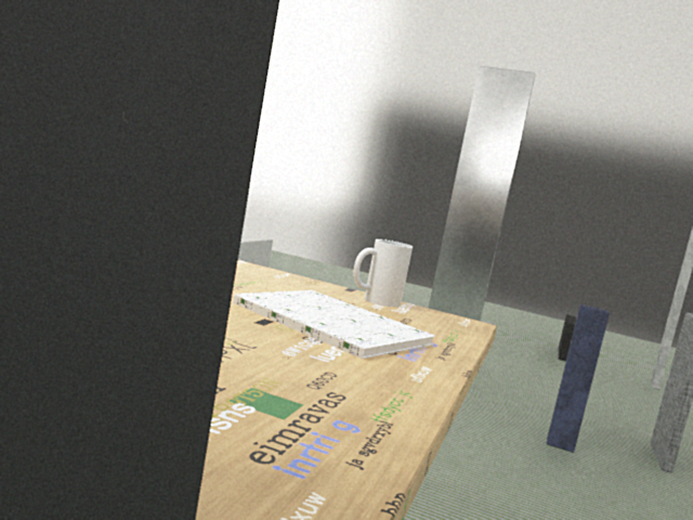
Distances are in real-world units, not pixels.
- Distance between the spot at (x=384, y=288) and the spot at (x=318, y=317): 25cm
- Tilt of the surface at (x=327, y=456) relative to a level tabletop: 0°
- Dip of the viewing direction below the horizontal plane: 8°
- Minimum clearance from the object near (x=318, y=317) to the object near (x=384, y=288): 8cm
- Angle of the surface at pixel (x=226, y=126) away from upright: 0°
